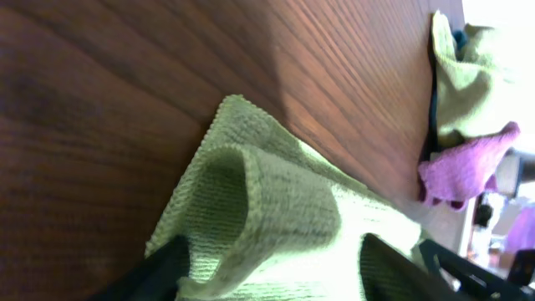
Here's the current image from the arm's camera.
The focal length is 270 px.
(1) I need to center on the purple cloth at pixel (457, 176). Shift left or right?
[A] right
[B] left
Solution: [A]
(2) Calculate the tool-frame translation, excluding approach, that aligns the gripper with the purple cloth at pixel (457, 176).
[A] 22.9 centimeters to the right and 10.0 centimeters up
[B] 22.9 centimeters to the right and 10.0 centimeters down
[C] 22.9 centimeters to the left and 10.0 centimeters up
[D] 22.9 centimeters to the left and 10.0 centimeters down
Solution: [B]
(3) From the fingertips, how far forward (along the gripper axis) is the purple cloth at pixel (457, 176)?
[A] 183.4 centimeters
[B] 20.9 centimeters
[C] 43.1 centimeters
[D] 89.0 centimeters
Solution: [B]
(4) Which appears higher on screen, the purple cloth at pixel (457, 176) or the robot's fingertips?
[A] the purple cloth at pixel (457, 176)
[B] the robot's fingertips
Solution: [A]
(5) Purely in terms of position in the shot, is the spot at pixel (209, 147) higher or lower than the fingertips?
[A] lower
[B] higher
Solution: [B]
